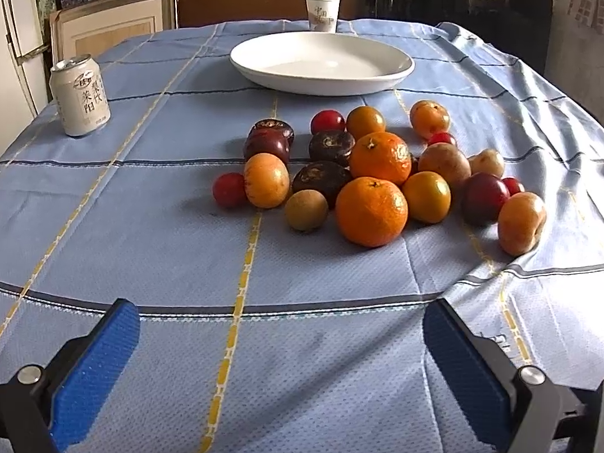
1. Suppose the lens is sharp at the distance of the big orange at (372, 212). Is the paper cup blurry from being in front of the focus or behind the focus?
Behind the focus.
2. Judging sizes from this photo as if everything were the same distance away, would you underestimate or overestimate the size of the paper cup relative to the big orange at (372, 212)?
Underestimate.
3. After a quarter turn clockwise of the image, which of the paper cup or the big orange at (372, 212) lies closer to the left edge?
The big orange.
